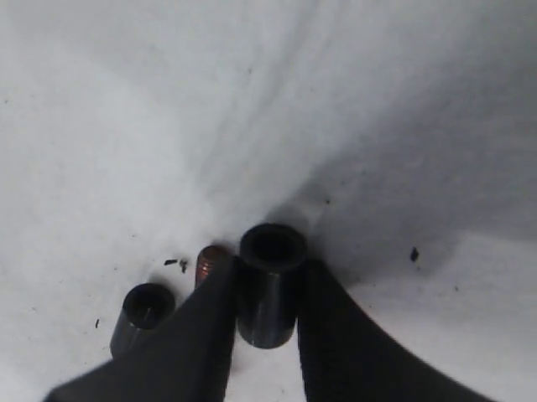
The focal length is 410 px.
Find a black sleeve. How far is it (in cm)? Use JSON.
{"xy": [269, 287], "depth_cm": 10.1}
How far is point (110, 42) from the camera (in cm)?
9.9
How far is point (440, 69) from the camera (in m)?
0.08
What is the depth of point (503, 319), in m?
0.10
